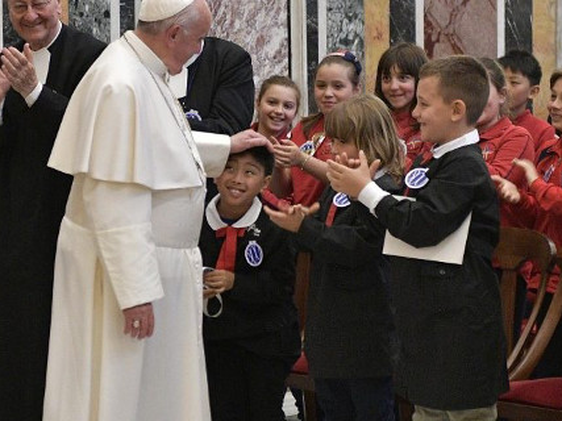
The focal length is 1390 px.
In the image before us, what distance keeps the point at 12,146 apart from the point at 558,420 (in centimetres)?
228

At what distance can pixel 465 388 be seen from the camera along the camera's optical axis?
15.8 ft

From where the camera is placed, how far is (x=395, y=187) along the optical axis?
5.35 meters

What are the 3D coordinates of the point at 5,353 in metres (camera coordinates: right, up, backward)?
(-1.02, -0.53, -5.19)

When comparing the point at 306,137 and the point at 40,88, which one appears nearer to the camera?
the point at 40,88

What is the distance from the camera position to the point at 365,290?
17.7 feet

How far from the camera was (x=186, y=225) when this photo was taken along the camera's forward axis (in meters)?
4.94

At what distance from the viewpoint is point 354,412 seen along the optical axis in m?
5.63

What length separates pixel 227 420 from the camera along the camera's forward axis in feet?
18.6

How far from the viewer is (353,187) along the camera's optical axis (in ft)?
16.2

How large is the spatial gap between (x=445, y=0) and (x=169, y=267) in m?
4.63

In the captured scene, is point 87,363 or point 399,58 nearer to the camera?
point 87,363

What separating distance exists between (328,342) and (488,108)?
138cm

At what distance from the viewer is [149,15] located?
16.0 feet

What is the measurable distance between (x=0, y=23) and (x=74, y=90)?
2.48m

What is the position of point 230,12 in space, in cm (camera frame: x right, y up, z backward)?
(-29, 117, -822)

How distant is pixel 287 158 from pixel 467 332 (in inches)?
47.5

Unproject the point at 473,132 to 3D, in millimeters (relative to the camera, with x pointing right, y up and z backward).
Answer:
(687, 280, -4940)

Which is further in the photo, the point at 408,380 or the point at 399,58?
the point at 399,58

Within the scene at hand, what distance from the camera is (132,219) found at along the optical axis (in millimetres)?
4686

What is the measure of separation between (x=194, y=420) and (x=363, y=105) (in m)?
1.43
